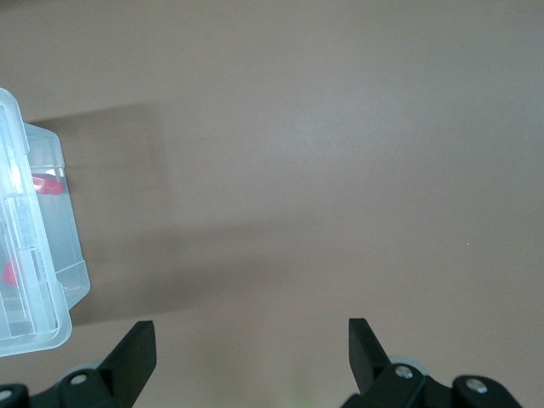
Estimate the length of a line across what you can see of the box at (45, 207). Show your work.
Physical span ≈ 38.0 cm
Edge pixels: (45, 130), (45, 348)
Span in pixels = 348 − 130 = 218 px
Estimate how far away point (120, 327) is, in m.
0.679
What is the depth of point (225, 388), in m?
0.691
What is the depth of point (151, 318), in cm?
67.7
